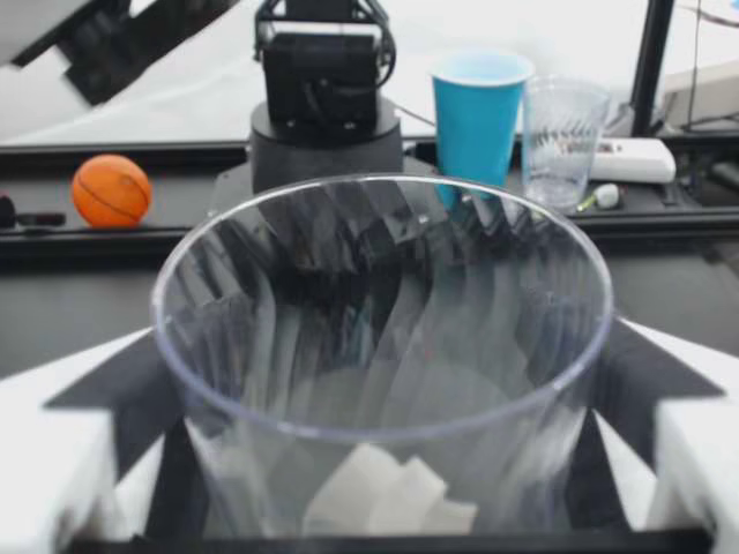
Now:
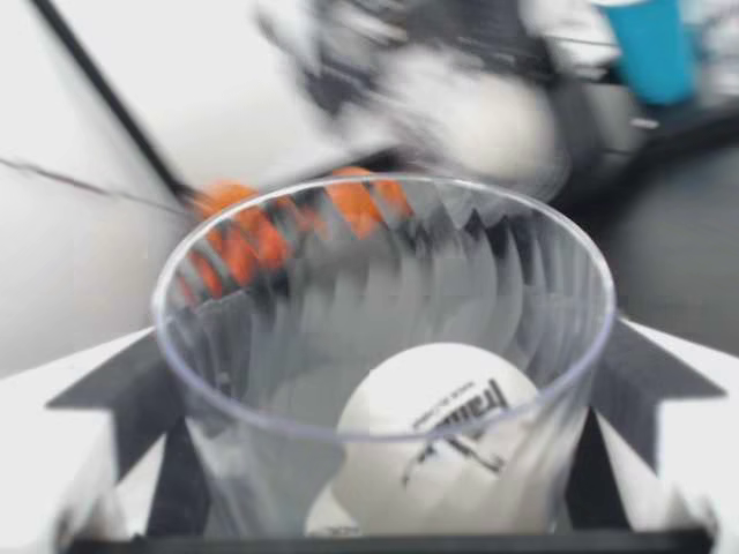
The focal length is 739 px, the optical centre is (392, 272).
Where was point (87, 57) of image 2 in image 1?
out of view
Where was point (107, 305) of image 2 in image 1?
out of view
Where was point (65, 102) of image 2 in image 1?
out of view
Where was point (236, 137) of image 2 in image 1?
out of view
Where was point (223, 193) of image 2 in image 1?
out of view
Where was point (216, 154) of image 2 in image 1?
out of view
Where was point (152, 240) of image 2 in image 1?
out of view
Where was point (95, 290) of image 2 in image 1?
out of view
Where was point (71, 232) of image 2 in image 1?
out of view
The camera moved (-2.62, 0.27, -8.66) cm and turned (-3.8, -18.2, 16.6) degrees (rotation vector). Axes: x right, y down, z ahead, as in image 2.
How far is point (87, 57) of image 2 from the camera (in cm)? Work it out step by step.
Match in image 1: out of view, so can't triangulate
Depth: about 78.7 cm
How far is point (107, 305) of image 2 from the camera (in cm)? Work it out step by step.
Match in image 1: out of view, so can't triangulate
Depth: about 78.2 cm
